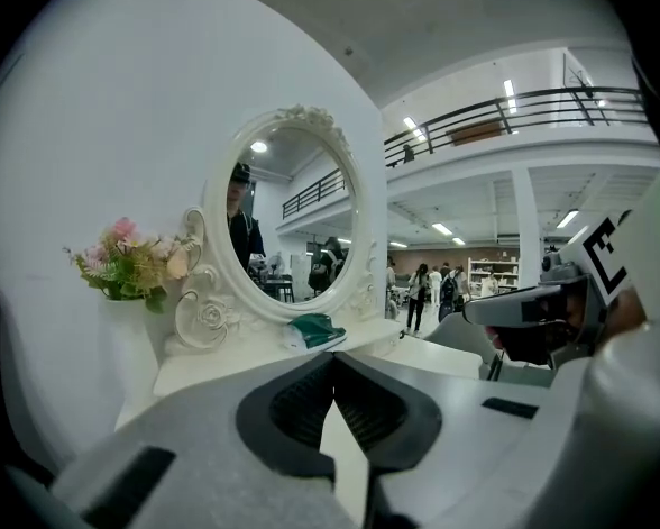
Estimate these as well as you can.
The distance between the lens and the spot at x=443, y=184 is 234.3 cm.
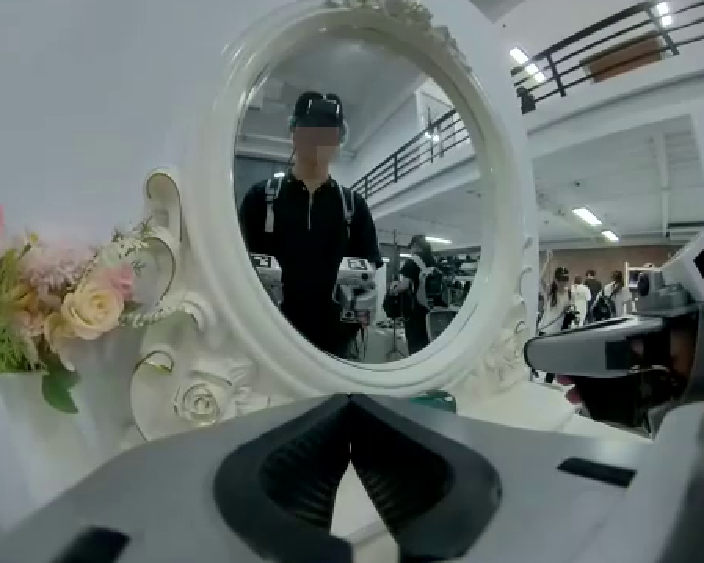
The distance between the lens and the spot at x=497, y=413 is 35.4 cm.
